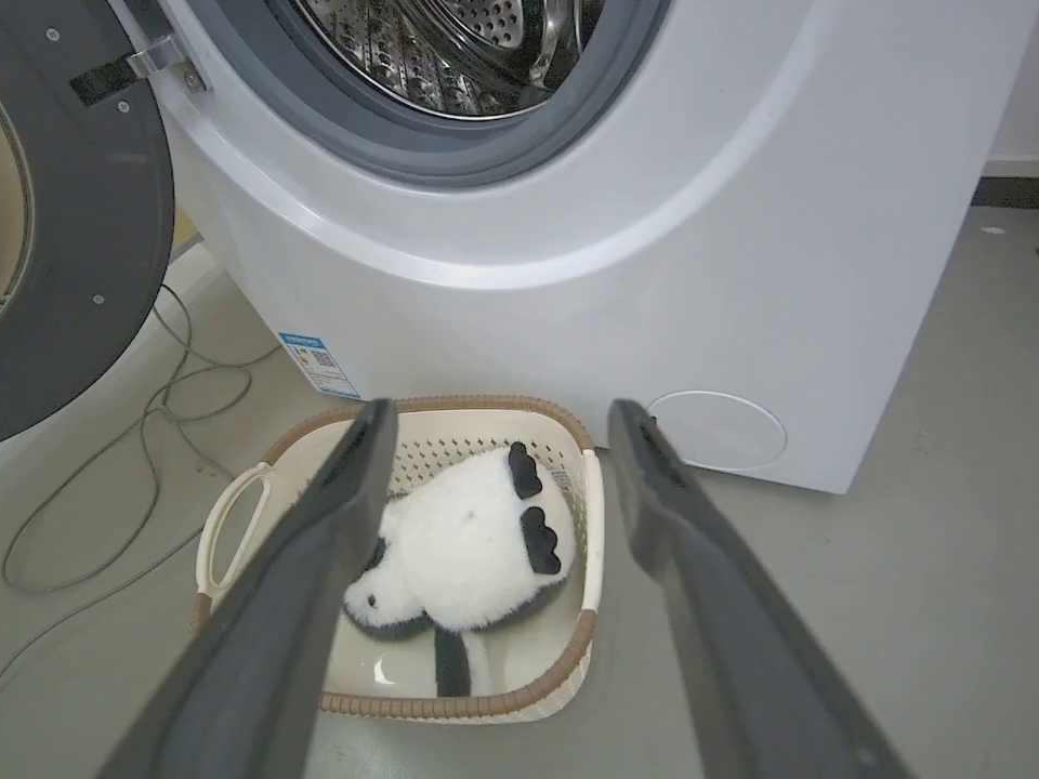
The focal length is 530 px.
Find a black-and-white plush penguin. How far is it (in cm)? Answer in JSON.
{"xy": [473, 560], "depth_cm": 40.5}
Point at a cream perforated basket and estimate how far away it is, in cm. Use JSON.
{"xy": [482, 414], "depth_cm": 46.4}
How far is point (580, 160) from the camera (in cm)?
33.7
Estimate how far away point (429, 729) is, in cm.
43.7
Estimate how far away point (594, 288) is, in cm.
38.4
